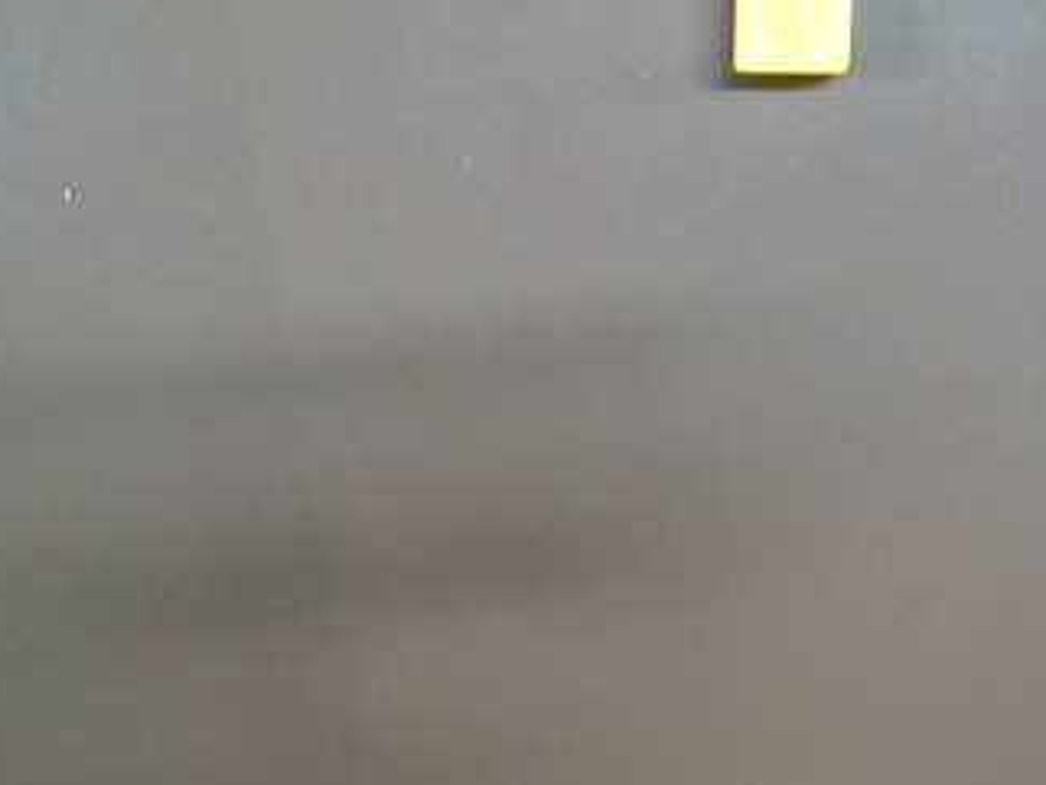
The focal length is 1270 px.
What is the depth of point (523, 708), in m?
0.669
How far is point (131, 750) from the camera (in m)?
0.683
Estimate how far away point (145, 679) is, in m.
0.673
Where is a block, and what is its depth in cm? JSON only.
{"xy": [796, 11], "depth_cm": 54.1}
